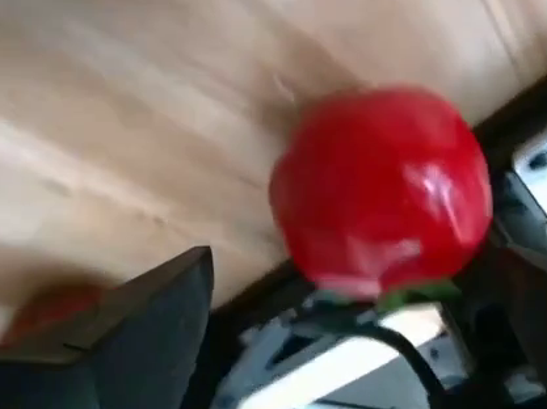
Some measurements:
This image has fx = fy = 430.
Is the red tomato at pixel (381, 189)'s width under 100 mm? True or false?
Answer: true
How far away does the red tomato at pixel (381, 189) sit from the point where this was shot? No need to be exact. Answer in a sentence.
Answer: Looking through the camera, the red tomato at pixel (381, 189) is about 0.11 m away.
